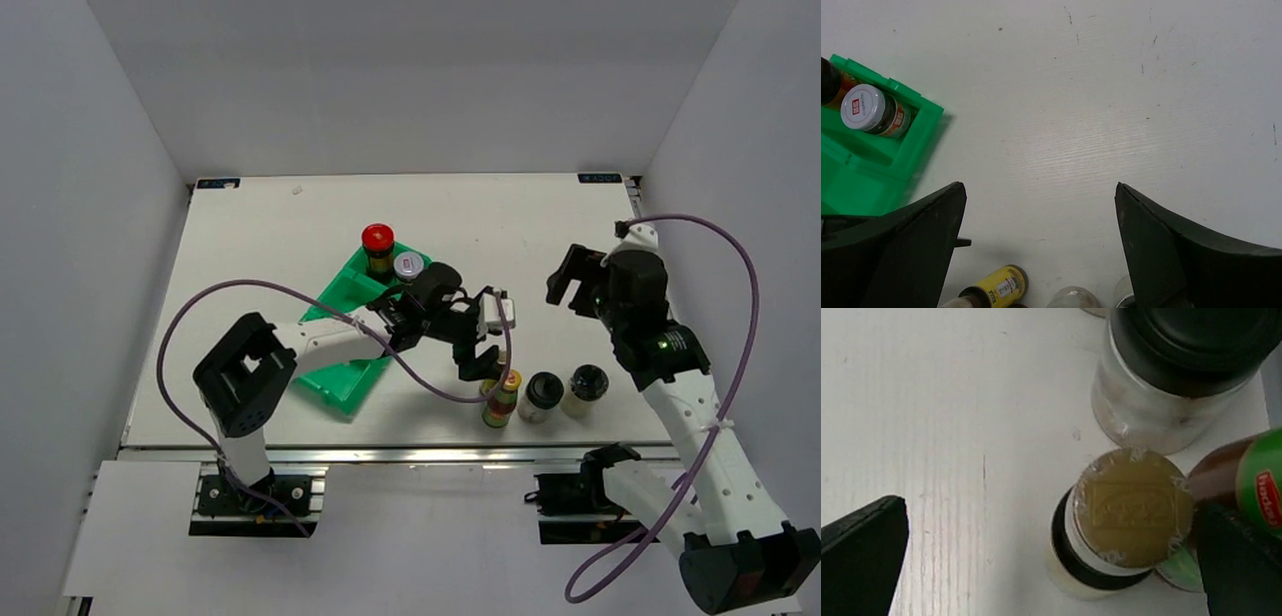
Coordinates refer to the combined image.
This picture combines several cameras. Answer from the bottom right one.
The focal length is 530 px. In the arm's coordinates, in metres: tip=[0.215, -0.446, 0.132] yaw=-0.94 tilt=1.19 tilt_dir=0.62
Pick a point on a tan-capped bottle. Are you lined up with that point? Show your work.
Tan-capped bottle: at (1131, 512)
Going straight down, the gripper lands at: (1049, 516)
Gap right in the image ≈ 0.019 m
Gap up in the image ≈ -0.006 m
Image right, in the arm's axes = (cos(yaw), sin(yaw)) = (cos(-0.94), sin(-0.94)) = (0.590, -0.808)
Image up, in the arm's axes = (-sin(yaw), cos(yaw)) = (0.808, 0.590)
Move = gap right · image right + gap up · image up = 0.019 · (0.590, -0.808) + (-0.006) · (0.808, 0.590) = (0.006, -0.019) m
Goal = tip + move = (0.215, -0.446) + (0.006, -0.019) = (0.221, -0.465) m
Distance to move = √(0.006² + (-0.019)²) = 0.01992 m
Lined up (within 0.02 m)? 0.01992 < 0.02, so yes
